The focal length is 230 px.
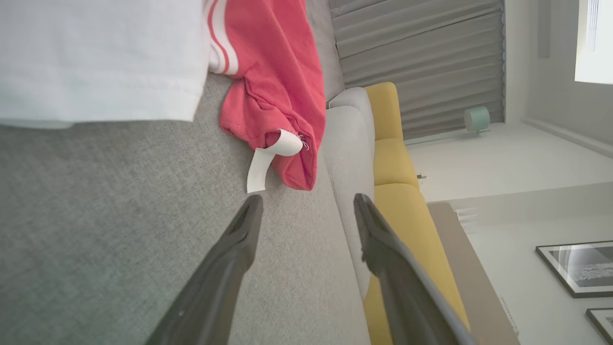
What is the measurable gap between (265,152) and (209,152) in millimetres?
39

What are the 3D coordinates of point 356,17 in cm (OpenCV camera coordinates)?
(65.4, -221.1, 303.5)

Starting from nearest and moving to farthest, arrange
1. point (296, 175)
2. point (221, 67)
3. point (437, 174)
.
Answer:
point (221, 67) < point (296, 175) < point (437, 174)

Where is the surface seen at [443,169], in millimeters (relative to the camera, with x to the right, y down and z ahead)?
(1384, -142, 2359)

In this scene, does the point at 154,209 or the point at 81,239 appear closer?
the point at 81,239

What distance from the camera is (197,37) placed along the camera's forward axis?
0.102 metres

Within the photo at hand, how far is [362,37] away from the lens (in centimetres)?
312.4

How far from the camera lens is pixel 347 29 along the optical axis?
3.122 metres

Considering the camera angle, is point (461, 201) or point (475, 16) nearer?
point (461, 201)

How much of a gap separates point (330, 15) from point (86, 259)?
12.195 ft

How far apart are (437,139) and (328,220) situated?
3395 millimetres

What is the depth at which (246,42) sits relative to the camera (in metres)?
0.161

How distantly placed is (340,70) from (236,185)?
3.545 metres

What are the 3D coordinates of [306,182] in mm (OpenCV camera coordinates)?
(0, -1, 203)

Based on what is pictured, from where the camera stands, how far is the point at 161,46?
88mm

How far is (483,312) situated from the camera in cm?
101.5

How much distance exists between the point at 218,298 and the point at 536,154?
9.900 ft

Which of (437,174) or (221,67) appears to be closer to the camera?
(221,67)

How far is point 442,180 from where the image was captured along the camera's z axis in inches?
84.59

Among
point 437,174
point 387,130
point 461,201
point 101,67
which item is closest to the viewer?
point 101,67

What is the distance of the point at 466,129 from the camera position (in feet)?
10.755

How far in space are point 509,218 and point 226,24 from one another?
2306 mm

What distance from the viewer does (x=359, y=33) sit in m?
3.112
